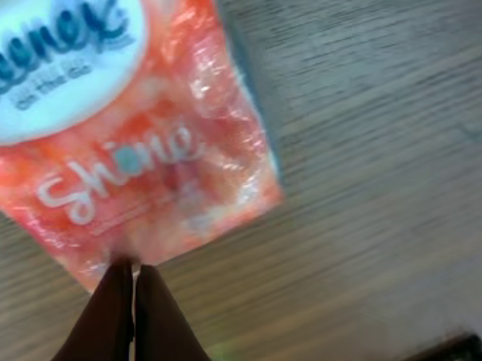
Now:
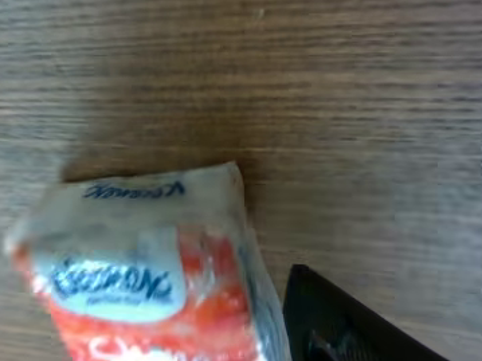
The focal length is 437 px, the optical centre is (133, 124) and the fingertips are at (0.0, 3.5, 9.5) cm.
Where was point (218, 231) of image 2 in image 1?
out of view
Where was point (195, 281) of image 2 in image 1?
out of view
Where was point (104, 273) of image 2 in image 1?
[24, 37]
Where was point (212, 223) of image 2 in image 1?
out of view
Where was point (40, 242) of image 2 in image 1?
out of view
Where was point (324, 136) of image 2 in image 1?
out of view
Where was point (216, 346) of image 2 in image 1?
[196, 91]
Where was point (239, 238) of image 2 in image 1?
out of view
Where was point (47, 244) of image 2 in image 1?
out of view
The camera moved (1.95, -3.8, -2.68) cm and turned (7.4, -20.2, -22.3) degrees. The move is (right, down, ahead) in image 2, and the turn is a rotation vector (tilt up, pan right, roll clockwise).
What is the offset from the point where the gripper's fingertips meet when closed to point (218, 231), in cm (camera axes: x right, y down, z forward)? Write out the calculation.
In image 1: out of view, so can't triangulate
Depth ≈ 8.5 cm
Right of the camera = (x − centre x) × depth ÷ focal length = (218 − 133) × 8.5 ÷ 437 = 1.7 cm
Down from the camera = (y − centre y) × depth ÷ focal length = (231 − 124) × 8.5 ÷ 437 = 2.1 cm
Offset = (right, down, depth) − fingertips = (1.7, 2.1, 8.5) − (0.0, 3.5, 9.5) = (1.7, -1.4, -1.0) cm
Is that point where the fingertips would close? maybe
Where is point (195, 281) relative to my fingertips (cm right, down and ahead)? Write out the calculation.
In image 1: out of view, so can't triangulate
Depth ≈ 8.5 cm
Right of the camera = (x − centre x) × depth ÷ focal length = (195 − 133) × 8.5 ÷ 437 = 1.2 cm
Down from the camera = (y − centre y) × depth ÷ focal length = (281 − 124) × 8.5 ÷ 437 = 3.1 cm
Offset = (right, down, depth) − fingertips = (1.2, 3.1, 8.5) − (0.0, 3.5, 9.5) = (1.2, -0.4, -1.0) cm
Is that point where the fingertips would close? yes
